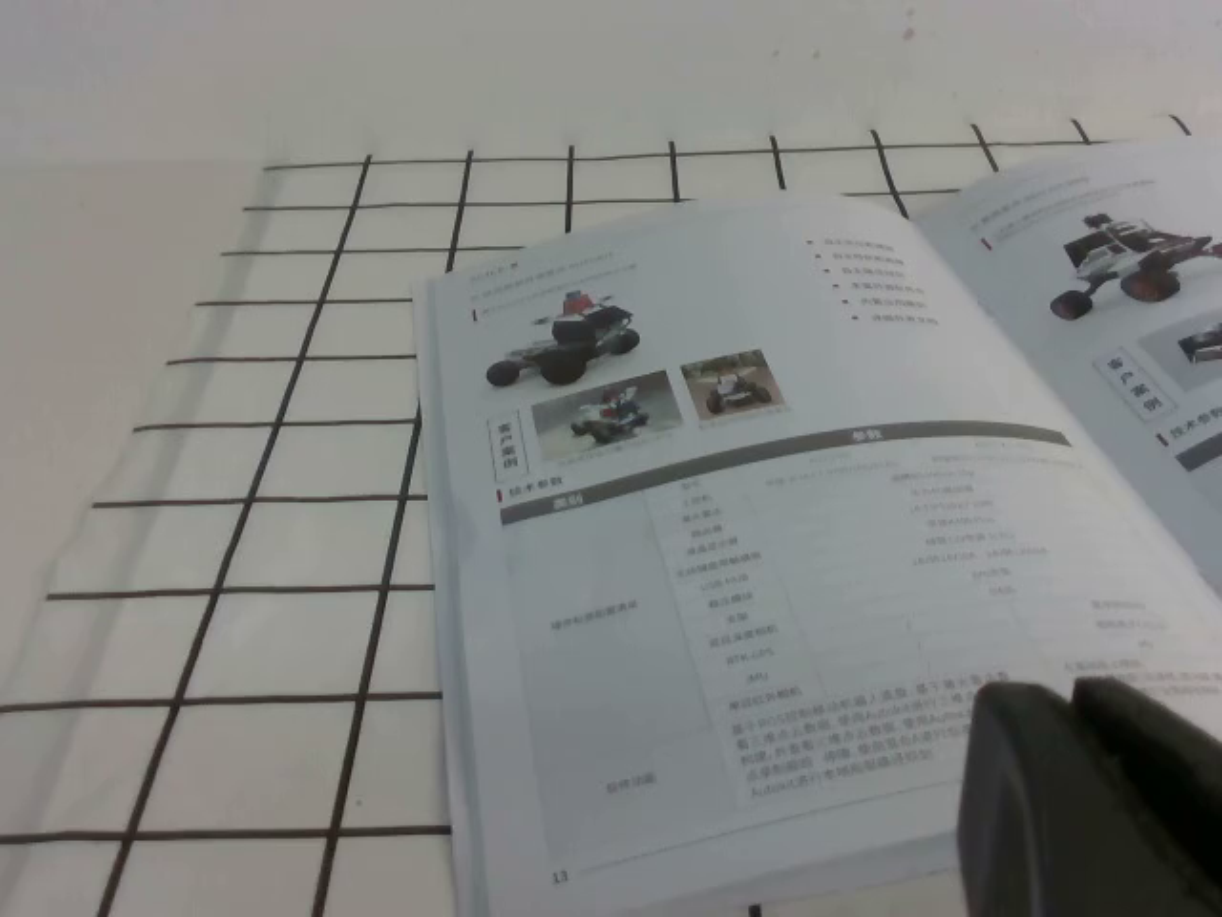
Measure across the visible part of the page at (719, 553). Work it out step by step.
True span ≈ 20.8 cm
Opposite edges: (438, 595), (1129, 494)
Span in pixels = √((1129 − 438)² + (595 − 494)²) = 698 px
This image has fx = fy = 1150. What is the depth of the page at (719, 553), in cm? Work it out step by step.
Distance from the camera = focal length × true span / span in pixels = 1150 × 20.8 / 698 = 34.3 cm
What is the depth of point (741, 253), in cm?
45.3
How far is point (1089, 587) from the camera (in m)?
0.317
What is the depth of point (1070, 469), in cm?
35.3
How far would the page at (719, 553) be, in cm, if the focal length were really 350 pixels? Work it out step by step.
Distance from the camera = focal length × true span / span in pixels = 350 × 20.8 / 698 = 10.4 cm
